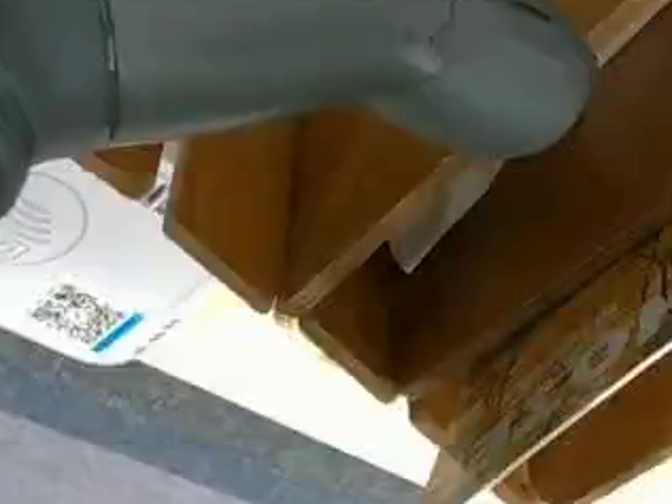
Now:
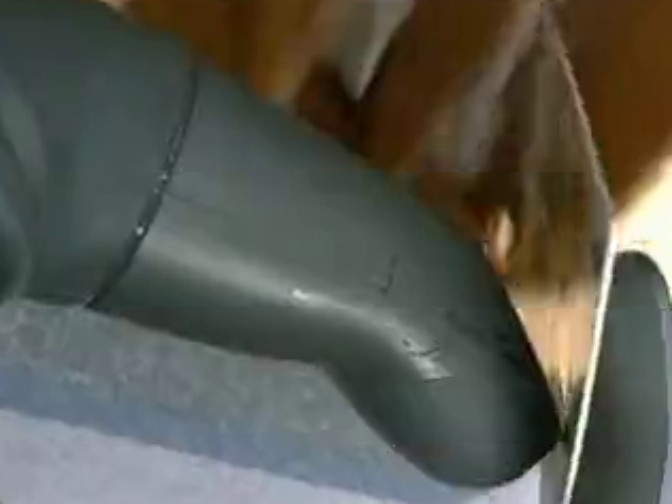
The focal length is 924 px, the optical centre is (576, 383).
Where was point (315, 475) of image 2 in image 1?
out of view
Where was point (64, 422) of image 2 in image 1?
[93, 443]
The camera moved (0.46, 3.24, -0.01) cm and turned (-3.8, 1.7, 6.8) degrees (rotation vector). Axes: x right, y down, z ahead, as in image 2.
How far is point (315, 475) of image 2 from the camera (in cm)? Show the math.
Same point in image 1: out of view, so can't triangulate
Depth ≈ 182.4 cm
